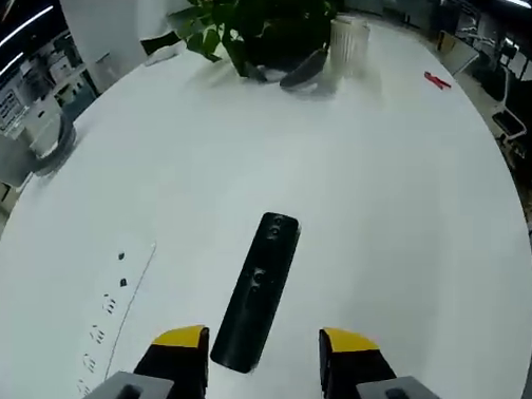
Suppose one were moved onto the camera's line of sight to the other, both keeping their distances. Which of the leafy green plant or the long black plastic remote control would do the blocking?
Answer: the long black plastic remote control
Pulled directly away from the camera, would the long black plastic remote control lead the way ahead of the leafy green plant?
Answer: no
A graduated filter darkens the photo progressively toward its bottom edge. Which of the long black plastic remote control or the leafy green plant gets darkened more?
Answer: the long black plastic remote control
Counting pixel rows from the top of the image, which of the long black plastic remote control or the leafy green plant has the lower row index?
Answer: the leafy green plant
